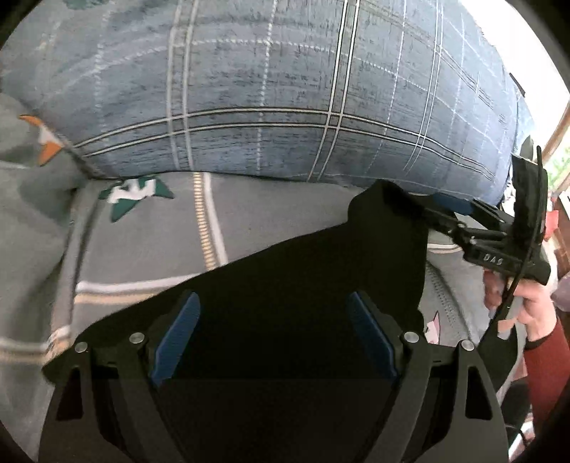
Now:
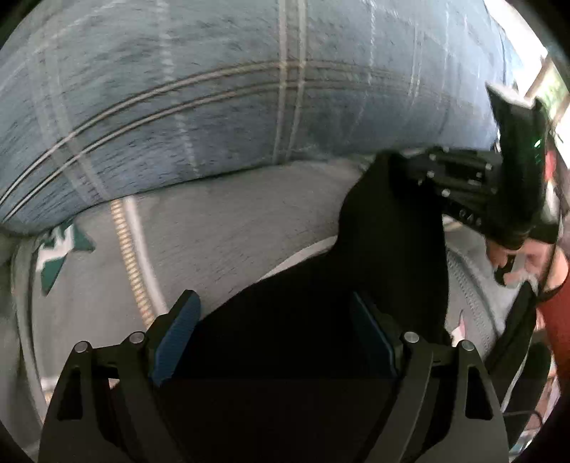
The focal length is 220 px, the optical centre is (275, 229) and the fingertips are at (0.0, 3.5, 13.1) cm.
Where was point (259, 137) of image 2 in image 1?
[304, 158]
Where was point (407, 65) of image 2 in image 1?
[416, 124]
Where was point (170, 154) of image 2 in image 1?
[246, 152]
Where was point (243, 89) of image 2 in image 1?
[302, 124]
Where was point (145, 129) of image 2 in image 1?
[236, 130]
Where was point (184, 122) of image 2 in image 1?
[261, 134]
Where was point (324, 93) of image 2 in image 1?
[352, 137]
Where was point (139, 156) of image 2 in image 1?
[225, 147]
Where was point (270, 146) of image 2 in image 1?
[309, 167]
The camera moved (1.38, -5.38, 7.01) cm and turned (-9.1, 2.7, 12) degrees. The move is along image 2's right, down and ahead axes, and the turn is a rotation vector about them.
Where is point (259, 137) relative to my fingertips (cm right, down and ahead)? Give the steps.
Match in image 1: (304, 158)
Lens distortion: small
Without the rotation = (304, 158) rotated by (9.1, -2.7, -12) degrees = (275, 114)
Disparity in y = 114 - 137 = -23 px
Pixels from centre = 114 - 229 = -115 px
Depth = (focal length × move down - pixels from centre × move ahead) / disparity = (220 × (-5.38) - (-115) × 7.01) / (-23) = (-1183.6 - (-806.15)) / (-23) = -377.45 / (-23) = 16.4 cm
Right of the camera ≈ -1.2 cm
Down from the camera ≈ -7.3 cm
Offset = (right, down, depth) - fingertips = (-1.2, -7.3, 16.4) - (0.0, 3.5, 13.1) = (-1.2, -10.8, 3.3) cm
Between the fingers? no
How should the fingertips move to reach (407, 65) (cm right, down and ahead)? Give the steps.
Match in image 1: (416, 124)
Lens distortion: too large to triangulate
Depth ≈ 15.4 cm
Right of the camera ≈ 14.3 cm
Down from the camera ≈ -17.9 cm
Offset = (right, down, depth) - fingertips = (14.3, -17.9, 15.4) - (0.0, 3.5, 13.1) = (14.3, -21.4, 2.3) cm
Between the fingers? no
